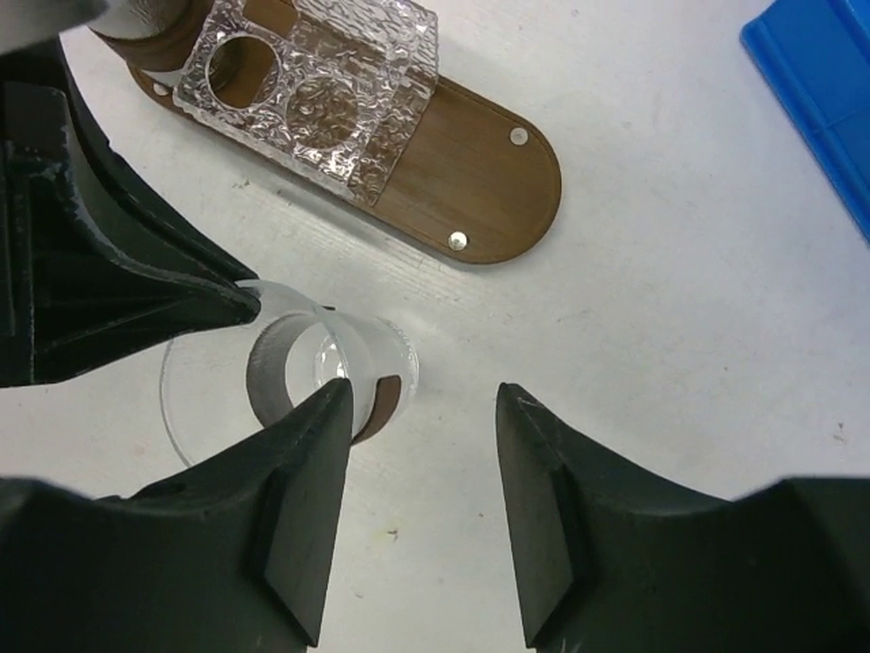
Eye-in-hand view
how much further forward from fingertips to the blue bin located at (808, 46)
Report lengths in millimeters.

253 mm.

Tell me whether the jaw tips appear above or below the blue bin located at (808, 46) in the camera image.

Below.

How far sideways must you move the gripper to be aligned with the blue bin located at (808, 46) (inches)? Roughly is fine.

Right 9 in.

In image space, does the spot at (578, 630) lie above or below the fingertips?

Below.

